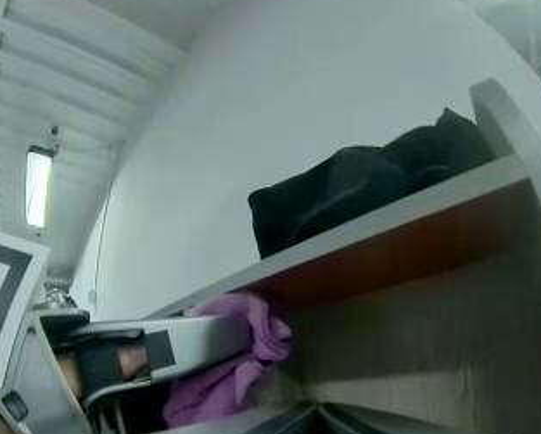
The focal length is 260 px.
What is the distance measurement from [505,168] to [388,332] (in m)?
0.19

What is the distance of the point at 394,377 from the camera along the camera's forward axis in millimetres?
189

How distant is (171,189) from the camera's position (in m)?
0.78

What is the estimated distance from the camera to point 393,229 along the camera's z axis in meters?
0.11

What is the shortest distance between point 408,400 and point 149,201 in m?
0.98

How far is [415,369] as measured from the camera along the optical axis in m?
0.18

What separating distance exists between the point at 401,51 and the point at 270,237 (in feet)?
1.03

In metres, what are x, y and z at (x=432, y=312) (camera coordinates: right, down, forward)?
(0.141, 0.079, 0.187)

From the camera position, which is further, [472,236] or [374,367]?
[374,367]

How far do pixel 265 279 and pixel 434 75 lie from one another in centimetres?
30.6

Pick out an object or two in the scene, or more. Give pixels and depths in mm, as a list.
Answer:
- cloth [216,391]: 144 mm
- shelf board [369,251]: 133 mm

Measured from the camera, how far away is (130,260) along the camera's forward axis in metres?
0.96

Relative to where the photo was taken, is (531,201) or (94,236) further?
(94,236)

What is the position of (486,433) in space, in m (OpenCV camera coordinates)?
(0.168, 0.166, 0.115)

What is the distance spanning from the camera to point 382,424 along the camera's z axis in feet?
0.21

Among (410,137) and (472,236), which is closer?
(472,236)

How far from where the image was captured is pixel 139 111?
196.0 centimetres

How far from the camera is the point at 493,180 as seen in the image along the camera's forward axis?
8.1 cm
